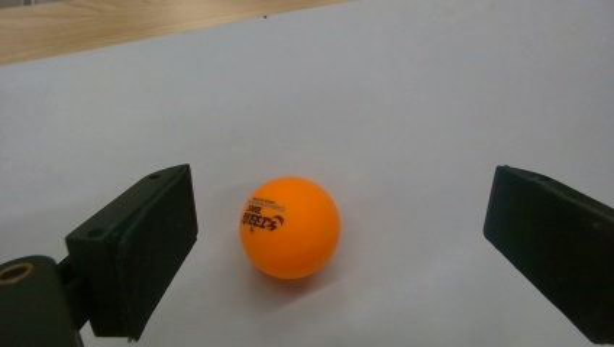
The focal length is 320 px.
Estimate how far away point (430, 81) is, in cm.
21.8
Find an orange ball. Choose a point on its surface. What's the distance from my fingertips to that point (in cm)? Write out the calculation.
Where the fingertips would meet: pixel (335, 179), depth: about 11.2 cm
Orange ball: pixel (290, 226), depth: about 10.9 cm
Ahead = object depth - fingertip depth = 10.9 - 11.2 = -0.3 cm
Right of the fingertips: about -1.6 cm
Down from the fingertips: about 1.6 cm
Total distance = sqrt(ahead^2 + right^2 + down^2) = sqrt((-0.3)^2 + (-1.6)^2 + 1.6^2) = 2.3 cm
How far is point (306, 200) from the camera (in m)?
0.116
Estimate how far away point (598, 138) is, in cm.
20.5
